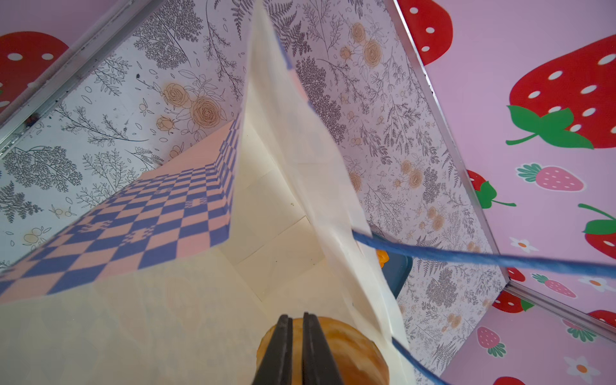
The camera depth at pixel (84,24) is twenty-six centimetres.
The distance from the camera to pixel (327,55) is thirty-five centimetres.
In this image, the depth of pixel (408,307) is roughly fifty-five centimetres.
